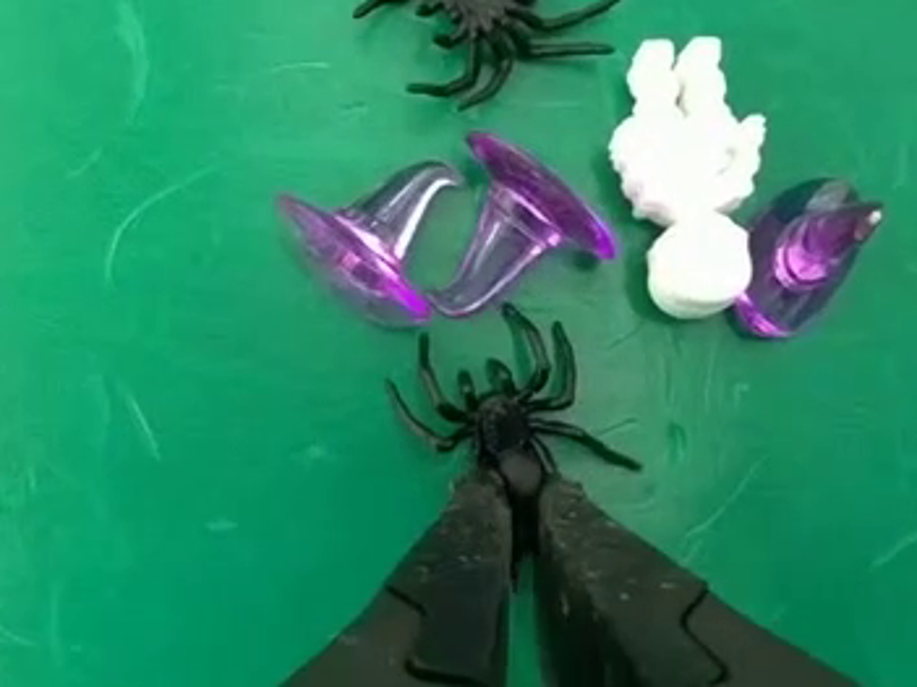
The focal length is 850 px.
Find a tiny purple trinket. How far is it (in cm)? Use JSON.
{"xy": [816, 223], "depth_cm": 11.2}
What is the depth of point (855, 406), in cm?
11.3
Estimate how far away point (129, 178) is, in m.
0.11
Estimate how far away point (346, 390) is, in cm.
11.1
